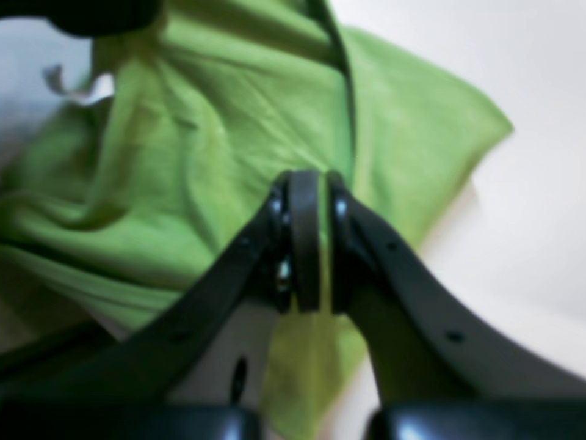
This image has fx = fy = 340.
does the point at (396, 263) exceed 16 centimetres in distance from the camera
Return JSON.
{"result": false}
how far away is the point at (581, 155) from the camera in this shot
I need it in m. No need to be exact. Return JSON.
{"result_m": 0.20}
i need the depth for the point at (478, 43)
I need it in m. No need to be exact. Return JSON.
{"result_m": 0.20}
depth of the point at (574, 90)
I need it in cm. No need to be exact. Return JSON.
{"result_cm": 20}
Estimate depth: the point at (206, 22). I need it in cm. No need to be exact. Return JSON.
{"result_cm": 17}
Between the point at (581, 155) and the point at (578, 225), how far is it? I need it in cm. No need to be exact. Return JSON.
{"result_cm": 5}
